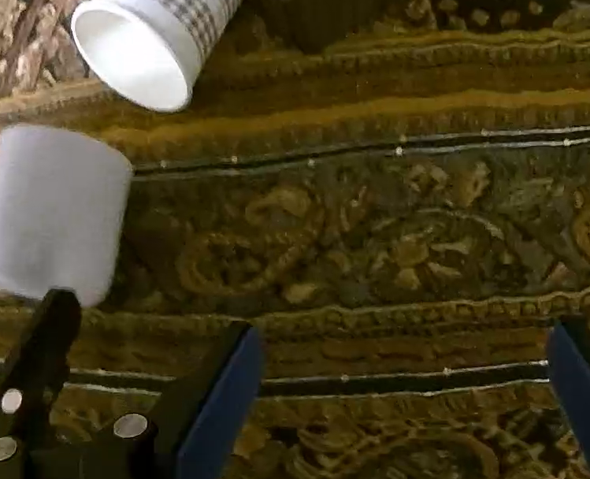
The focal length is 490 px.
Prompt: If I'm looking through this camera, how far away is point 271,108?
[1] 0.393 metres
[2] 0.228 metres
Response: 2

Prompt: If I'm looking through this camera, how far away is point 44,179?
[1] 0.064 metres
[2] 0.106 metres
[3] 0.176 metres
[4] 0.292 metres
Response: 3

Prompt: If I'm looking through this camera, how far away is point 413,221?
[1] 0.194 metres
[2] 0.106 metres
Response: 1

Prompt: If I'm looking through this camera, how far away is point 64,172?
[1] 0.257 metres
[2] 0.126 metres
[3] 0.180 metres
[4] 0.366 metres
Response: 3

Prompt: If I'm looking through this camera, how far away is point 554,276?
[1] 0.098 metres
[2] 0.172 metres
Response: 2

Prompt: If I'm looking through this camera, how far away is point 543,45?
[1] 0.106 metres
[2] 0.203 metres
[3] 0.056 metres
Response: 2

